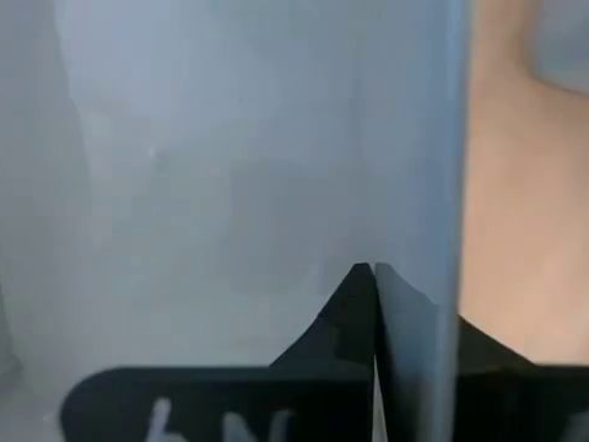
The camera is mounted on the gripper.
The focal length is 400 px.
Depth of pixel 392,306 from the viewer? No need to be exact.
Answer: 3 inches
Where along the depth axis is pixel 475,298, counting from the camera? No need to be exact.
Answer: 10 inches
Compared with pixel 15,269, is pixel 330,324 farther from the camera?
Answer: no
distance camera pixel 12,219
No need to be exact.
Answer: 9 inches
need distance pixel 15,269 to pixel 475,298
No need to be exact.
Answer: 11 inches
